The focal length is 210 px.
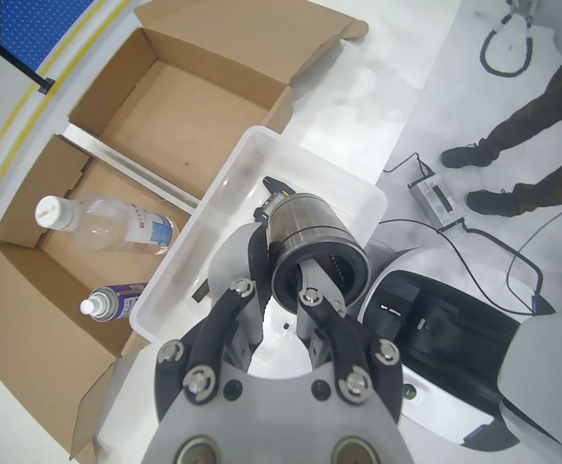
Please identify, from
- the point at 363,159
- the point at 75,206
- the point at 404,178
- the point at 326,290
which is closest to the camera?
the point at 326,290

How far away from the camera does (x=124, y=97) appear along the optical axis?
0.392 m

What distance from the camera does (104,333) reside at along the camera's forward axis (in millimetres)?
292

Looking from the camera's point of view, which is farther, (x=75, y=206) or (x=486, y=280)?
(x=486, y=280)

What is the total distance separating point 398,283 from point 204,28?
887 millimetres

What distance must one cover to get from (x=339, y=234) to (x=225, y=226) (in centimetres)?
26.4

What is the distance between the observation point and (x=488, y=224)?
0.985 m

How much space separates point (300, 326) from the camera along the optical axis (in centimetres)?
9.6

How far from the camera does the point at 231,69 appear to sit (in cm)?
33.5

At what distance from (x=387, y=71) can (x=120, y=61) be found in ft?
1.609

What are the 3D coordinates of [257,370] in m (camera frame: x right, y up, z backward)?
(-0.030, -0.195, -0.315)

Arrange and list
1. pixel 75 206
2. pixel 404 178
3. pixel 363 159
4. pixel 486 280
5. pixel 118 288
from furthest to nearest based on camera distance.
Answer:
pixel 404 178, pixel 486 280, pixel 363 159, pixel 118 288, pixel 75 206

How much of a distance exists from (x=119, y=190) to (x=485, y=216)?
4.842 feet

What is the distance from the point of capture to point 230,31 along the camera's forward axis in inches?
13.61

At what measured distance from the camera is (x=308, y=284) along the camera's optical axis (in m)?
0.103

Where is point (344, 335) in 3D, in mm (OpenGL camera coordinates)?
(24, -34, -75)

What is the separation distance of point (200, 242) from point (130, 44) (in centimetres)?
39.4

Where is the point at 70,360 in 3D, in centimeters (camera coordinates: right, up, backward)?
(-31.1, -17.8, -28.9)

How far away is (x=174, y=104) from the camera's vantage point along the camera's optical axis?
387mm

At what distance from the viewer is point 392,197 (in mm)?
1048

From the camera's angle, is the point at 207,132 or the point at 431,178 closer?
the point at 207,132

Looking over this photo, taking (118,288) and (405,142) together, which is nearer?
(118,288)

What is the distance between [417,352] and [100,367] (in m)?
0.863
